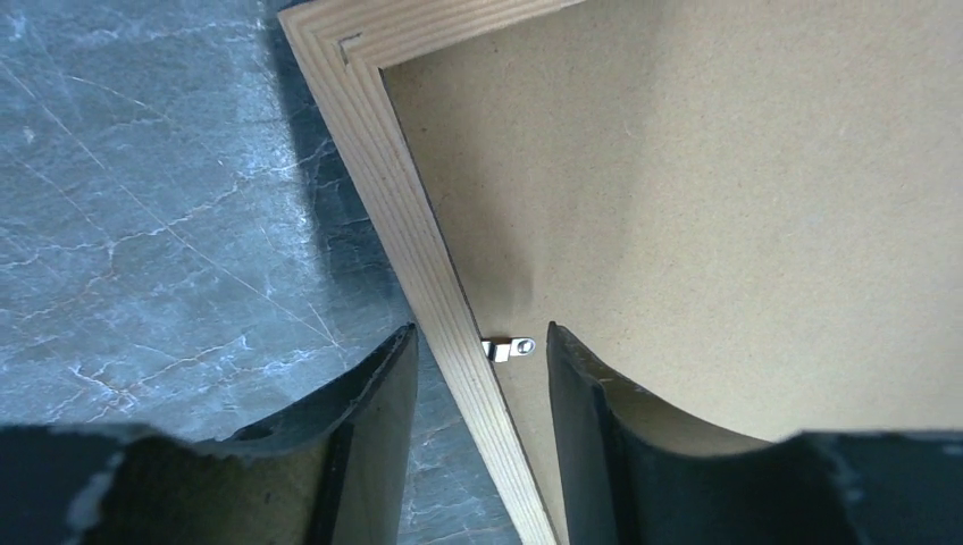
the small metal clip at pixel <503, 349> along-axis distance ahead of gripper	0.9 cm
